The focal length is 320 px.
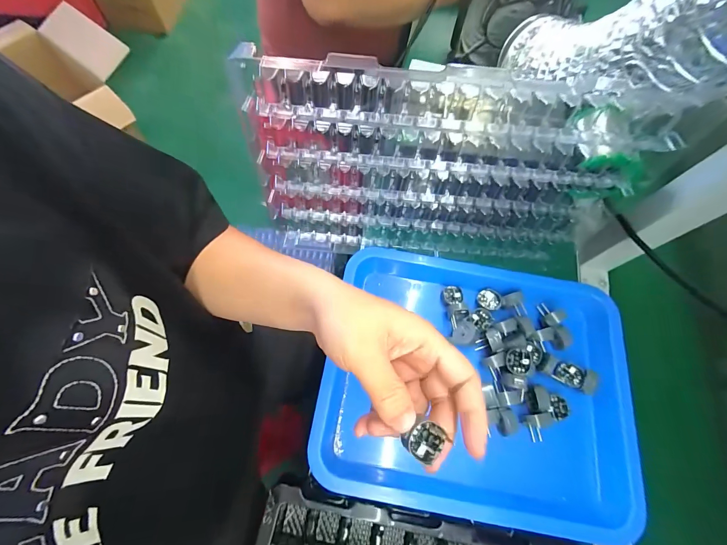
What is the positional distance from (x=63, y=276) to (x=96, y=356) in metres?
0.05

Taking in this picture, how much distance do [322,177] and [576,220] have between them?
0.967 feet

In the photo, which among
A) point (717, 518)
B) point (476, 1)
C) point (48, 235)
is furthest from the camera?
point (717, 518)

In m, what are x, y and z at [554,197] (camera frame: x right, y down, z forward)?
(0.200, -0.078, 0.338)

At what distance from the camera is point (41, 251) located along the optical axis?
0.18 m

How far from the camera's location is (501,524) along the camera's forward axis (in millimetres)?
303

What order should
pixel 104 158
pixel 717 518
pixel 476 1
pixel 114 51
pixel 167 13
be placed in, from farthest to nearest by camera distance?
pixel 167 13 → pixel 114 51 → pixel 717 518 → pixel 476 1 → pixel 104 158

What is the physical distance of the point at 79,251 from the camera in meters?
0.20

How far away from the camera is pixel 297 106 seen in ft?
0.89

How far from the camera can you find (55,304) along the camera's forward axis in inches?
7.13

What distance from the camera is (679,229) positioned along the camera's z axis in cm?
34.1

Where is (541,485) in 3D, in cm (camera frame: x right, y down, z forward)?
(19.0, 22.8, 34.5)

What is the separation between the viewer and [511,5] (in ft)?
1.64

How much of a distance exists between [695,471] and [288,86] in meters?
1.46

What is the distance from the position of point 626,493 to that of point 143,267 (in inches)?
19.42

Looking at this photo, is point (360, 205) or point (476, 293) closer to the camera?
point (360, 205)

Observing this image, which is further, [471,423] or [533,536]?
[533,536]

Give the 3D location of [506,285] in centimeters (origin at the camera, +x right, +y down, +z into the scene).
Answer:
(17.9, 1.6, 40.5)

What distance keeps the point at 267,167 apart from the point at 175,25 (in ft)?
6.29

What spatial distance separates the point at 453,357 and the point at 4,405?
24.9 centimetres

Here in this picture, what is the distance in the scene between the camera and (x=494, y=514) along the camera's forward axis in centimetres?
30.6

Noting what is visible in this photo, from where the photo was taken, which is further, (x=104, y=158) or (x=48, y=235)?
(x=104, y=158)

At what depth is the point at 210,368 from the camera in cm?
34.9
